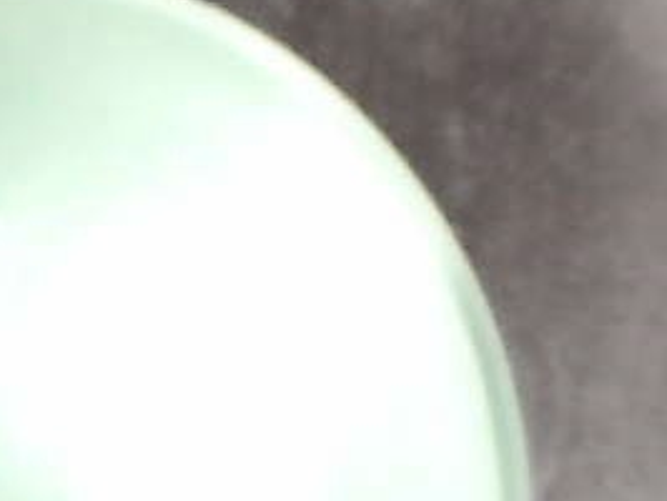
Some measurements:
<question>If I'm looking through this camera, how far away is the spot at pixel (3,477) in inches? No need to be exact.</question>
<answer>8 inches.</answer>
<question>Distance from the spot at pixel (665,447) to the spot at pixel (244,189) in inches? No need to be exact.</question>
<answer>3 inches.</answer>
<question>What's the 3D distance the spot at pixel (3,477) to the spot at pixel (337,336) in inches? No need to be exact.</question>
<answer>3 inches.</answer>
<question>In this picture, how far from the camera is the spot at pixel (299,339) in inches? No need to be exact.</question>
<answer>8 inches.</answer>
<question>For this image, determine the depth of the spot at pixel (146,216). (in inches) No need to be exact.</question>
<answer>8 inches.</answer>
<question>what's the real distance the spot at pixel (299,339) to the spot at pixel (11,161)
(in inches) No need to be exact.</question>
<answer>2 inches.</answer>
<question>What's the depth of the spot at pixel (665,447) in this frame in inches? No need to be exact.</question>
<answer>7 inches.</answer>
